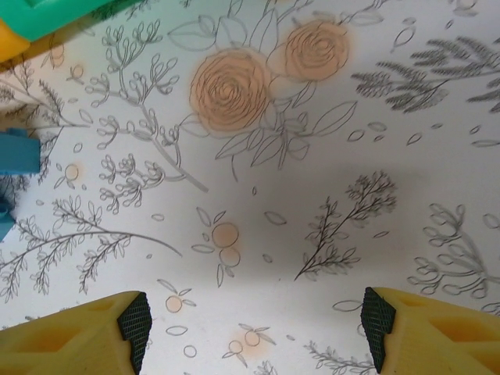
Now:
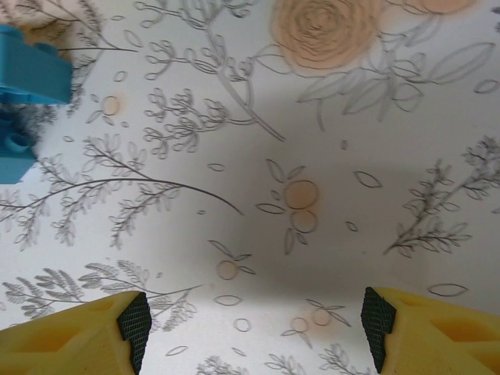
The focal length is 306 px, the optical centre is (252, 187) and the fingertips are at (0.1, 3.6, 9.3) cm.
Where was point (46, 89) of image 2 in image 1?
[18, 165]
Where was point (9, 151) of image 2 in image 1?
out of view
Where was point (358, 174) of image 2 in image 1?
[267, 214]
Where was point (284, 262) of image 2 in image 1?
[218, 294]
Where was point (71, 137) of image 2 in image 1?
[42, 200]
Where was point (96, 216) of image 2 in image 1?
[66, 267]
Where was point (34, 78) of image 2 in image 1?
[6, 158]
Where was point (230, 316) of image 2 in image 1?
[179, 344]
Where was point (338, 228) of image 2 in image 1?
[257, 261]
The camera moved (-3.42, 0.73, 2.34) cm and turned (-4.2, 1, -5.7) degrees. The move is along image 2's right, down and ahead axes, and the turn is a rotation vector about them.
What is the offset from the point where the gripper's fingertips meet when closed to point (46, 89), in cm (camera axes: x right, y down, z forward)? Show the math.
Same point in image 1: (18, 165)
Lens distortion: small
Corrected for the turn = (18, 165) rotated by (4.2, -1, 5.7) degrees = (11, 118)
Disparity in x = 11 − 46 = -35 px
Pixels from centre = 11 − 252 = -241 px
Depth = (focal length × move right − pixels from centre × move ahead) / disparity = (306 × (-3.42) − (-241) × 2.34) / (-35) = (-1046.52 − (-563.94)) / (-35) = -482.58 / (-35) = 13.8 cm
Right of the camera = (x − centre x) × depth / focal length = (46 − 252) × 13.8 / 306 = -9.3 cm
Down from the camera = (y − centre y) × depth / focal length = (89 − 187) × 13.8 / 306 = -4.4 cm
From the fingertips = (right, down, depth) − fingertips = (-9.3, -4.4, 13.8) − (0.1, 3.6, 9.3) = (-9.4, -8.0, 4.5) cm
Between the fingers? no
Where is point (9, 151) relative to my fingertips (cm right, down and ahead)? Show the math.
Same point in image 1: out of view, so can't triangulate
Depth ≈ 13.9 cm
Right of the camera ≈ -11.2 cm
Down from the camera ≈ -1.6 cm
From the fingertips = (right, down, depth) − fingertips = (-11.2, -1.6, 13.9) − (0.1, 3.6, 9.3) = (-11.3, -5.2, 4.6) cm
Between the fingers? no
